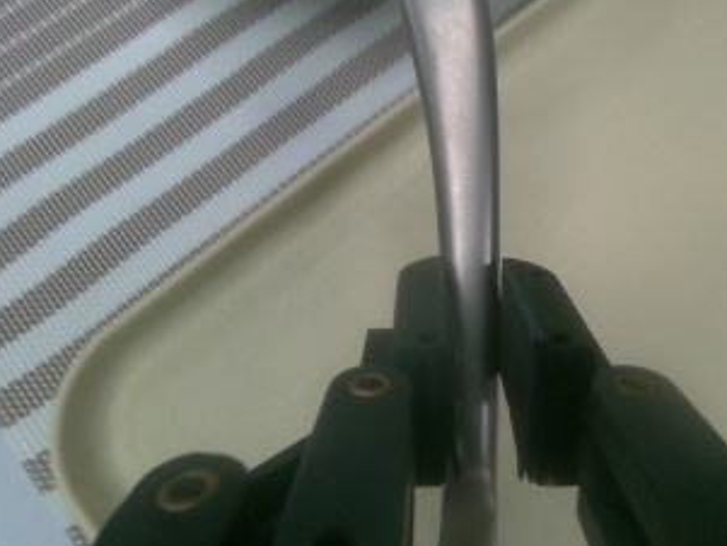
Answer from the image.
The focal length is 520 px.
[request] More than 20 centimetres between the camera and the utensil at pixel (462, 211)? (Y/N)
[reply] N
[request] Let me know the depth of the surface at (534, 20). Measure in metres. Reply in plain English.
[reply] The surface at (534, 20) is at a depth of 0.173 metres.
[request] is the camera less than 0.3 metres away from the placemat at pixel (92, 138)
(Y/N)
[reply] Y
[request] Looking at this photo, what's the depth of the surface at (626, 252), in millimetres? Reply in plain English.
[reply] The surface at (626, 252) appears at a camera distance of 160 millimetres.
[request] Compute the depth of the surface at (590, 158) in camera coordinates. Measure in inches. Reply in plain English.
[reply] The surface at (590, 158) has a depth from the camera of 6.6 inches.
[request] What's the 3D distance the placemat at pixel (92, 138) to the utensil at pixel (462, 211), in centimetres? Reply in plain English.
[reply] distance from the placemat at pixel (92, 138) to the utensil at pixel (462, 211) is roughly 14.6 centimetres
